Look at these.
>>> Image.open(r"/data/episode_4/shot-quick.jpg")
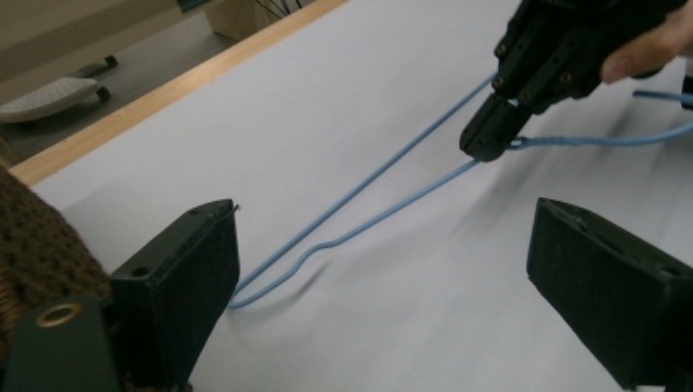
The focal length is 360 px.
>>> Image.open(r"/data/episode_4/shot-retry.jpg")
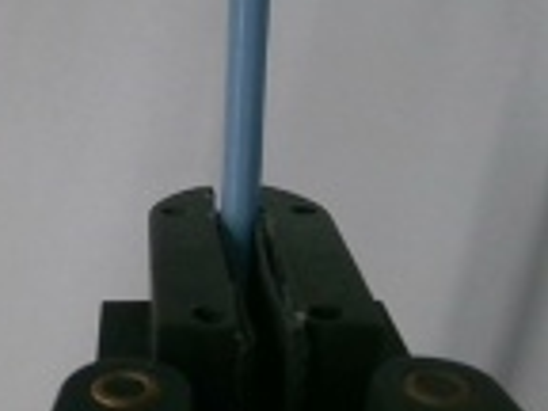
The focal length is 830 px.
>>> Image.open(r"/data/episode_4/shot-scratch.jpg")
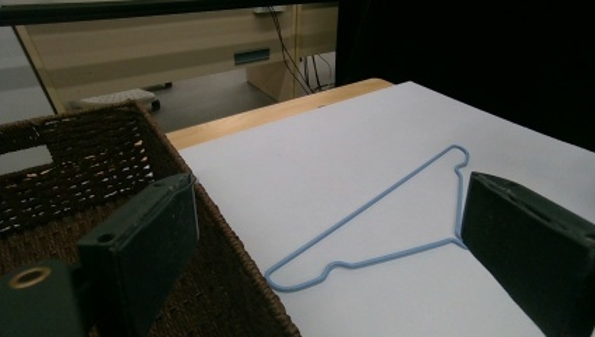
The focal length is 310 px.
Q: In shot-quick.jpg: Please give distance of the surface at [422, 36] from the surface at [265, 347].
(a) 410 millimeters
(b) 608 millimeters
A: a
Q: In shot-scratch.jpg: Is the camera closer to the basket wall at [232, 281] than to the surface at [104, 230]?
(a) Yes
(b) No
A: b
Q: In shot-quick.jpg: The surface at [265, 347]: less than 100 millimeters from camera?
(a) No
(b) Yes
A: a
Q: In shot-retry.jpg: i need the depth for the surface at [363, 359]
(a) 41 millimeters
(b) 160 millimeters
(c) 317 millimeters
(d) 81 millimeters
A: d
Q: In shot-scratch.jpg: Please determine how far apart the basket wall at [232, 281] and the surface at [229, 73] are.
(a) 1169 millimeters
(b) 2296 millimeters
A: b
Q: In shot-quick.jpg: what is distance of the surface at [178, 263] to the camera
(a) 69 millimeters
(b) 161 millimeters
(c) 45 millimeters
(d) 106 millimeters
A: a
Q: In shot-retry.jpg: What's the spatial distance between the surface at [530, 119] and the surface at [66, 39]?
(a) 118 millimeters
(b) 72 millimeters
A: a
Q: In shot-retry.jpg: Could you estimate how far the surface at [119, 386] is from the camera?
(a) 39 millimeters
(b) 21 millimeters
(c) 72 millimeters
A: c
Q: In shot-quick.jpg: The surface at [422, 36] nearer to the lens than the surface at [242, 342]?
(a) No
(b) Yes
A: a
